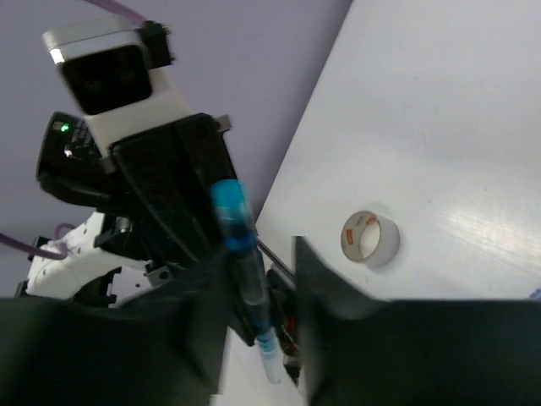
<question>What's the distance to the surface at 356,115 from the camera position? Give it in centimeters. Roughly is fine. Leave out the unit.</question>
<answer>68</answer>
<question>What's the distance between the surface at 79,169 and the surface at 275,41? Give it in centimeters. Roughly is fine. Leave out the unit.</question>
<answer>69</answer>
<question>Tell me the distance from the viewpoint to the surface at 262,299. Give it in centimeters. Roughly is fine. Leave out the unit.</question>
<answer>15</answer>
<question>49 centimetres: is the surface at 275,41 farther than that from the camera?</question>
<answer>yes</answer>
